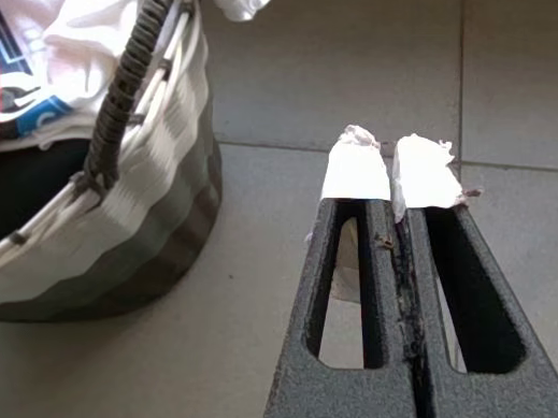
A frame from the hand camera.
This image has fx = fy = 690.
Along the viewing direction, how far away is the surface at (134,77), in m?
Roughly 0.340 meters.

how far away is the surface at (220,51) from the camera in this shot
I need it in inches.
Estimated at 32.6 inches.

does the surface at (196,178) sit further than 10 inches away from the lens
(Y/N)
Y.

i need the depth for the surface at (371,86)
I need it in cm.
Roughly 79.4 centimeters.

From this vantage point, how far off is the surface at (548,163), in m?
The surface at (548,163) sits about 0.749 meters away.

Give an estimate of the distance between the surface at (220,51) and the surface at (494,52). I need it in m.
I get 0.319 meters.

